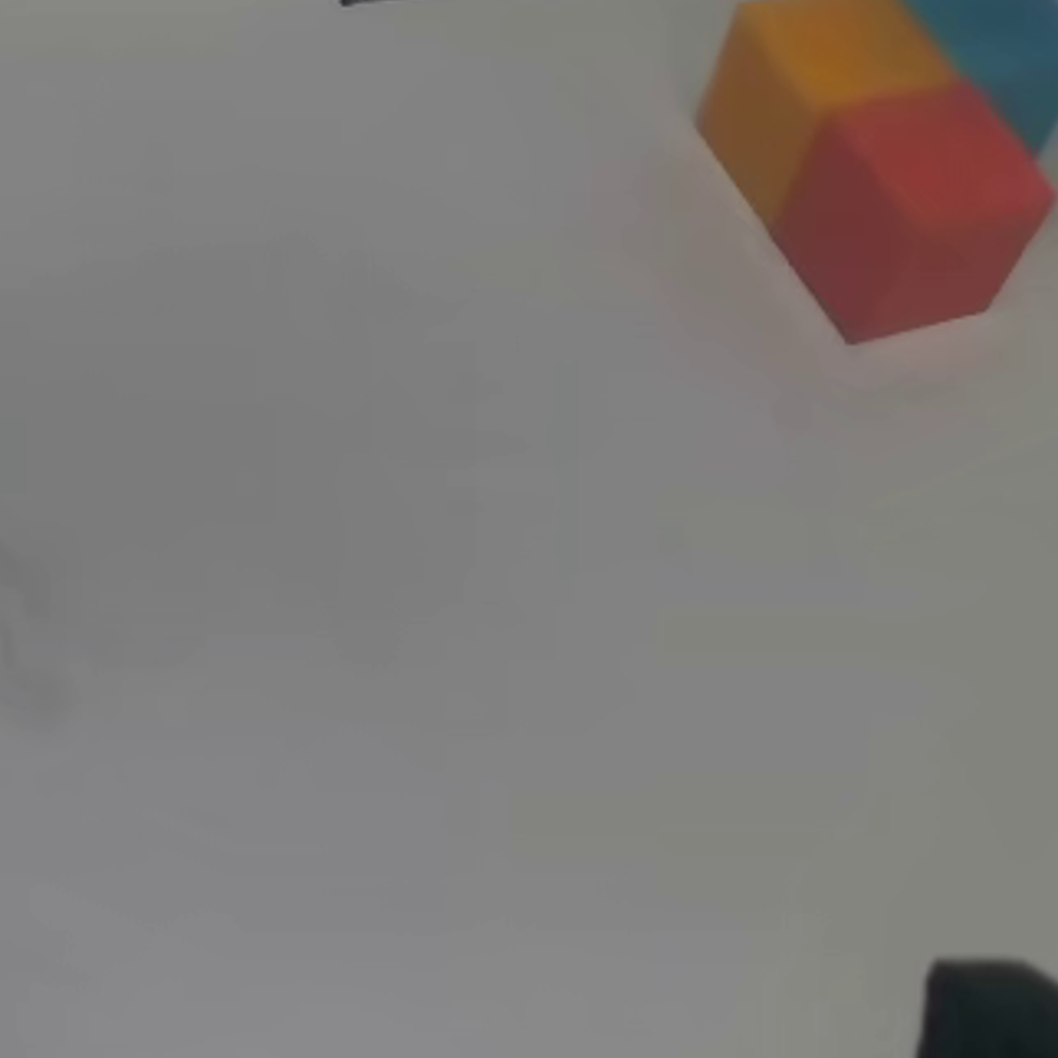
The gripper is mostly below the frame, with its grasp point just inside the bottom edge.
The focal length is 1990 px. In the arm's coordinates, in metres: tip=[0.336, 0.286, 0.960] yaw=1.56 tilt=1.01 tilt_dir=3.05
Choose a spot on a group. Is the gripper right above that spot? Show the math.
Group: at (878, 116)
Where the gripper would land: below the image
Error right in the image ≈ 0.157 m
Error up in the image ≈ 0.279 m
Image right, in the arm's axes = (cos(yaw), sin(yaw)) = (cos(1.56), sin(1.56)) = (0.011, 1.000)
Image up, in the arm's axes = (-sin(yaw), cos(yaw)) = (-1.000, 0.011)
Move = error right × image right + error up × image up = 0.157 × (0.011, 1.000) + 0.279 × (-1.000, 0.011) = (-0.277, 0.160) m
New position = tip + move = (0.336, 0.286) + (-0.277, 0.160) = (0.059, 0.446) m
Distance to move = √((-0.277)² + 0.160²) = 0.320 m
Lined up (within 0.02 m)? 0.320 ≥ 0.02, so no
